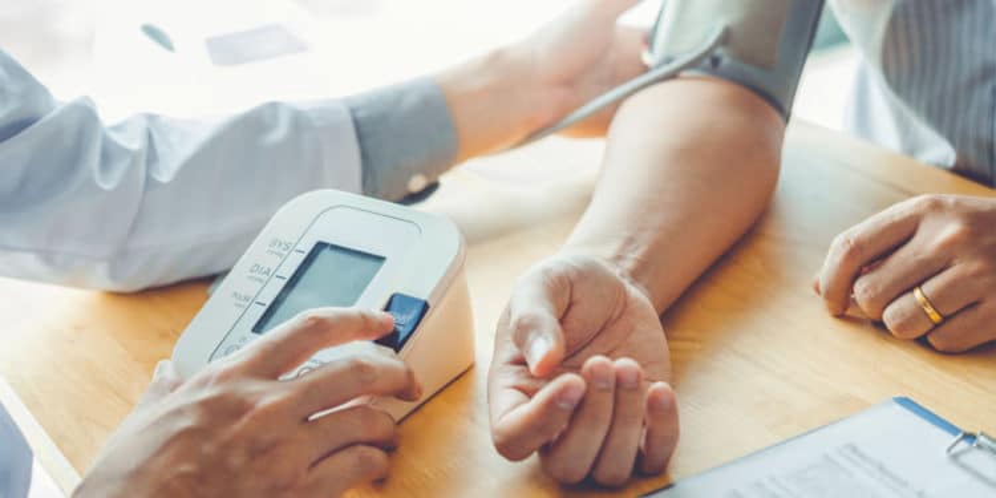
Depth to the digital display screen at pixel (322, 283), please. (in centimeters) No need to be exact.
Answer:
It's about 71 cm away.
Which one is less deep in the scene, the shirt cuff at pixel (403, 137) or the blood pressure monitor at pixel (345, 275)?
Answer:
I'd say the blood pressure monitor.
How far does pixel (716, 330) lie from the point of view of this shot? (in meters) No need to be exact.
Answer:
About 0.75 m.
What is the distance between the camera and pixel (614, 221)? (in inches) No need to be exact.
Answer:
The camera is 32 in from pixel (614, 221).
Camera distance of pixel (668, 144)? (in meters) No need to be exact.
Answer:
Around 0.85 m.
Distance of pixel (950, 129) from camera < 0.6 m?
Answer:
No.
